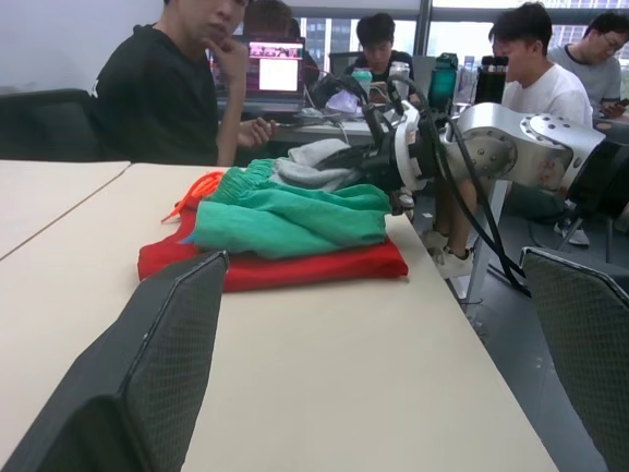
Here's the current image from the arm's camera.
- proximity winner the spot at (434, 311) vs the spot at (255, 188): The spot at (434, 311)
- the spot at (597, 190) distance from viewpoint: 33.2 centimeters
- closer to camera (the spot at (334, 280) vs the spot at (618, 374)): The spot at (618, 374)
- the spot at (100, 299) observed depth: 33.1 centimeters
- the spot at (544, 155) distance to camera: 34.2 centimeters
